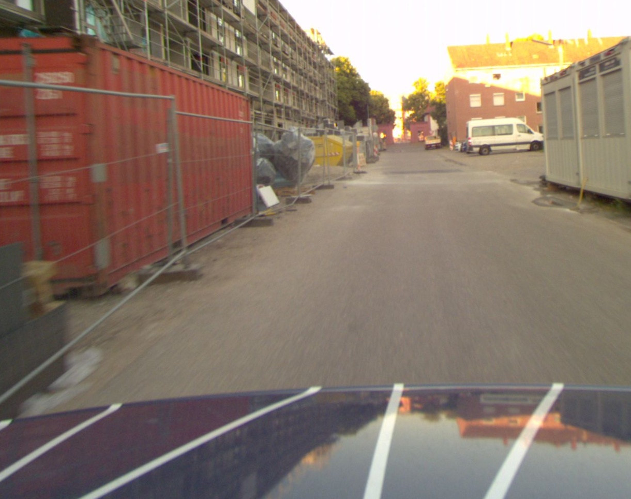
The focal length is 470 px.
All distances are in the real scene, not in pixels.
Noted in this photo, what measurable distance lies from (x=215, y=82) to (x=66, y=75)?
18.9 metres

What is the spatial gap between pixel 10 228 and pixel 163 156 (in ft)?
4.98

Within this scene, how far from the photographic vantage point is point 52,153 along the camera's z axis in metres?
5.05

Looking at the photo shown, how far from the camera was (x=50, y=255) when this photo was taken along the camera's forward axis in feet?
17.2

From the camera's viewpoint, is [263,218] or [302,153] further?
[302,153]

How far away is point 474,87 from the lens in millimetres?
50280

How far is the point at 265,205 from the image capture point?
1173cm

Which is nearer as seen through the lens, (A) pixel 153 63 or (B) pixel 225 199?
(B) pixel 225 199

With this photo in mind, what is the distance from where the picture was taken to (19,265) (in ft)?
17.4

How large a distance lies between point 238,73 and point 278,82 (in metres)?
9.73

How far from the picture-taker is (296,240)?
336 inches

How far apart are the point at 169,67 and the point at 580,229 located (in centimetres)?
1585

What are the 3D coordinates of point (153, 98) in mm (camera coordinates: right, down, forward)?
(-2053, -1963, 6262)

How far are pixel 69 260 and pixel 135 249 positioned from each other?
2.85 ft

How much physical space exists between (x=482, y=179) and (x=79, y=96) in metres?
14.8

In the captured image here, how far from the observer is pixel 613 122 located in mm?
7619

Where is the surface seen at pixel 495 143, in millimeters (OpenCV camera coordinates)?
(13016, -7411, 31745)

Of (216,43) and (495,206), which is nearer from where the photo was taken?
(495,206)

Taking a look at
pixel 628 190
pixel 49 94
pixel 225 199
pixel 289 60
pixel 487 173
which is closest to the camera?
pixel 49 94

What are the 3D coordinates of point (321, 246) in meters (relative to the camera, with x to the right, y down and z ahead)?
(0.16, -0.07, 7.88)

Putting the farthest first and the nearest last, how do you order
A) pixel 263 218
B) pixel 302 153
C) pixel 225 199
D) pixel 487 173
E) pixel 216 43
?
pixel 216 43, pixel 487 173, pixel 302 153, pixel 263 218, pixel 225 199

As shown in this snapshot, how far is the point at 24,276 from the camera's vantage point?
17.4ft

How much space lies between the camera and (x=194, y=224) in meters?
7.62
